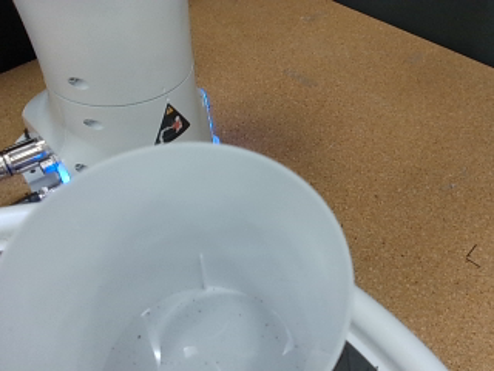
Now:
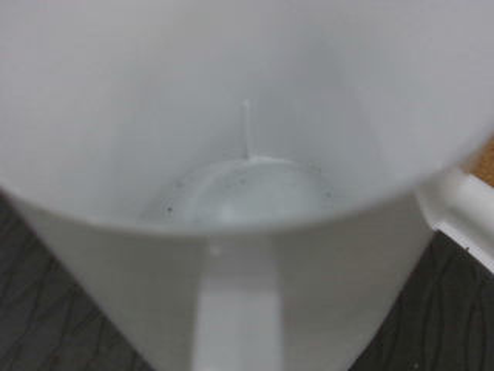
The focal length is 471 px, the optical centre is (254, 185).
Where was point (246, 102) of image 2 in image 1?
[201, 255]
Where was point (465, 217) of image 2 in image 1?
[371, 339]
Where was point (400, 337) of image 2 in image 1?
out of view
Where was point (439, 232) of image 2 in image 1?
[353, 349]
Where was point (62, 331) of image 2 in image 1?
out of view
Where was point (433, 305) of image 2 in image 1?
out of view
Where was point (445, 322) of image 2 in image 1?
out of view
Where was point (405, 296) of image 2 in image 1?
out of view
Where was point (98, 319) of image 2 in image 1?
out of view
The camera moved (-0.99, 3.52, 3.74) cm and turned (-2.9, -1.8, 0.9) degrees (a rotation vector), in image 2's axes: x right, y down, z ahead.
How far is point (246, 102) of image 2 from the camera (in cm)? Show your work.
In image 1: (201, 255)
Lens distortion: small
With the camera's turn undone = (201, 255) rotated by (2.9, 1.8, -0.9) degrees = (217, 231)
Parallax in y = 231 − 102 = 129 px
Pixels from centre = 231 − 185 = 46 px
Depth = (focal length × move down − pixels from centre × move ahead) ÷ parallax = (471 × 3.52 − 46 × 3.74) ÷ 129 = (1657.92 − 172.04) ÷ 129 = 1485.88 ÷ 129 = 11.5 cm
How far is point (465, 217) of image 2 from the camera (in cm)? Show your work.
In image 1: (371, 339)
Lens distortion: small
With the camera's turn undone = (371, 339) rotated by (2.9, 1.8, -0.9) degrees = (387, 312)
Parallax in y = 312 − 217 = 95 px
Pixels from centre = 312 − 185 = 127 px
Depth = (focal length × move down − pixels from centre × move ahead) ÷ parallax = (471 × 3.52 − 127 × 3.74) ÷ 95 = (1657.92 − 474.98) ÷ 95 = 1182.94 ÷ 95 = 12.5 cm
